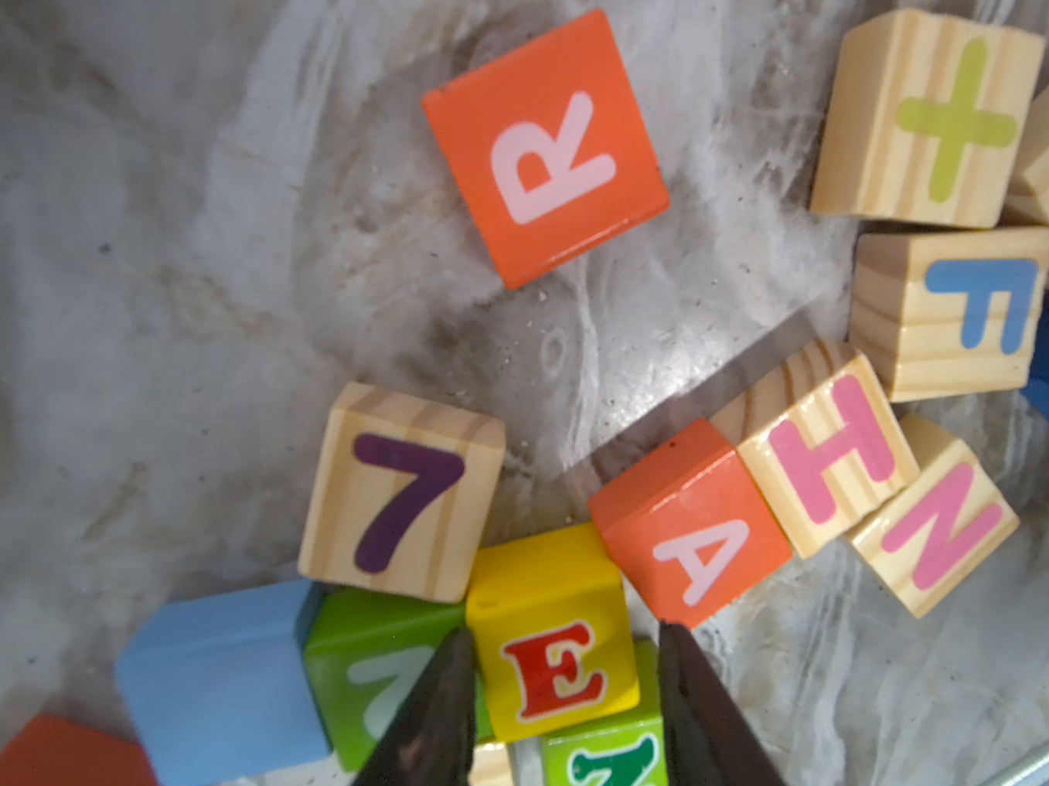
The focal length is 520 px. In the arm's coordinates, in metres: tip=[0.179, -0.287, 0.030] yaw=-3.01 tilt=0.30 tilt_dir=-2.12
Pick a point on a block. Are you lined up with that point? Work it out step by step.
Block: pixel (691, 526)
Spot straight below the gripper: (573, 649)
Gap right in the picture ≈ 0.024 m
Gap up in the picture ≈ 0.018 m
Picture right, in the arm's axes = (cos(yaw), sin(yaw)) = (cos(-3.01), sin(-3.01)) = (-0.991, -0.131)
Picture up, in the arm's axes = (-sin(yaw), cos(yaw)) = (0.131, -0.991)
Move = gap right × picture right + gap up × picture up = 0.024 × (-0.991, -0.131) + 0.018 × (0.131, -0.991) = (-0.021, -0.021) m
Goal = tip + move = (0.179, -0.287) + (-0.021, -0.021) = (0.158, -0.308) m
Length of the move = √((-0.021)² + (-0.021)²) = 0.030 m
Lined up (within 0.02 m)? 0.030 ≥ 0.02, so no
